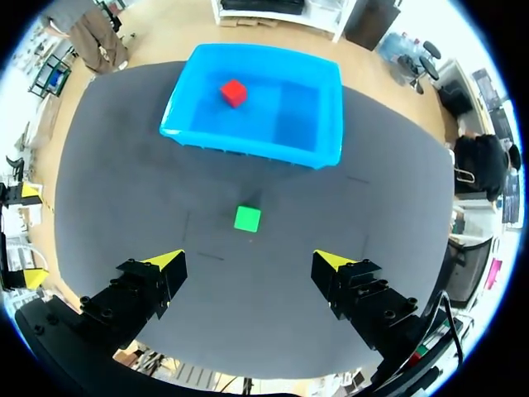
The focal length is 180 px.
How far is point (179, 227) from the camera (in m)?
0.254
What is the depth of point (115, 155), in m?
0.257
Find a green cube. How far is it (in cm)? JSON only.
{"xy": [248, 218], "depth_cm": 22.5}
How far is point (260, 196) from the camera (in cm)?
25.5
